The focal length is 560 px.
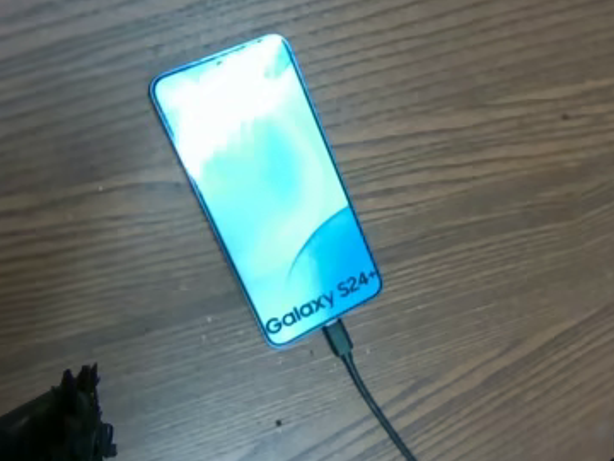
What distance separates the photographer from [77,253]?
0.29 meters

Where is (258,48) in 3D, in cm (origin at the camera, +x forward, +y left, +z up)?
(29.0, 2.5, 9.5)

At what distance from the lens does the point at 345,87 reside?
0.32 meters

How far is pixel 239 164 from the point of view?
296 millimetres

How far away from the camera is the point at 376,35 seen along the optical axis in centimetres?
31.6

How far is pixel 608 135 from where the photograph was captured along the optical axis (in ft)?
1.22

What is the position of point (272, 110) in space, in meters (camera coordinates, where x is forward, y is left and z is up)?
(0.297, 0.018, 0.064)

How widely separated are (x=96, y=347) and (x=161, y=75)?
0.464 feet

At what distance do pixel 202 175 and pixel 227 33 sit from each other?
2.99 inches

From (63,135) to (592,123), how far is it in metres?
0.33

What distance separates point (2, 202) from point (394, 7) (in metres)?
0.23

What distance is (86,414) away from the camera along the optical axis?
98 millimetres

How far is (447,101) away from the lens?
334 mm

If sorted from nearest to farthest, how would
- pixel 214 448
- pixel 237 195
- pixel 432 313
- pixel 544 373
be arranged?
pixel 237 195
pixel 214 448
pixel 432 313
pixel 544 373

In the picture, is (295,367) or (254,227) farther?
(295,367)

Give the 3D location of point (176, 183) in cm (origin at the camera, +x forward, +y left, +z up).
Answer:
(29.7, 6.7, 2.5)

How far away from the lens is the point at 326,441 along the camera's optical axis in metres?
0.34

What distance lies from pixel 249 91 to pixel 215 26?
3.8 centimetres

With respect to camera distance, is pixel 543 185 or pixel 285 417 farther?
pixel 543 185

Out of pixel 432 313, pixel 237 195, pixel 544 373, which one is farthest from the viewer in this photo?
pixel 544 373

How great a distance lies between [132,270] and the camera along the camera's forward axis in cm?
29.7

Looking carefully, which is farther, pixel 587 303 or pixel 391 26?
pixel 587 303

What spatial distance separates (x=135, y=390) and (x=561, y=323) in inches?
11.15
